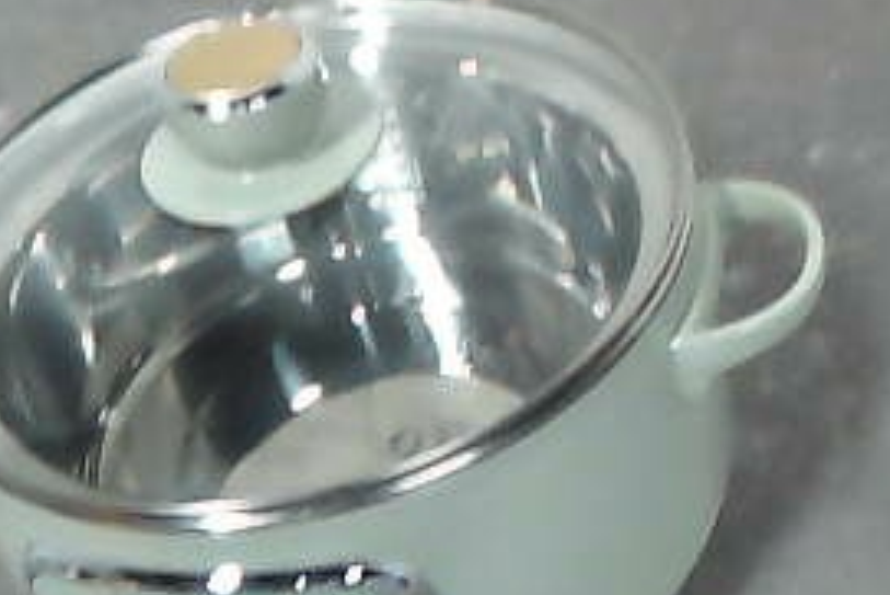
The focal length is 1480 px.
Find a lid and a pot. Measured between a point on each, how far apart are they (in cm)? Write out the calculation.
Lid: at (300, 261), depth ≈ 53.9 cm
Pot: at (320, 353), depth ≈ 56.3 cm
Gap in the image plane ≈ 3.1 cm
Depth gap = 56.3 − 53.9 = 2.4 cm
Distance = √(gap in the image plane² + depth gap²) = √(3.1² + 2.4²) = 3.9 cm
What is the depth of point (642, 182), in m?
0.435
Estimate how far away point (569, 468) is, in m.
0.384
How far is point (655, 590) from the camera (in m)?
0.445
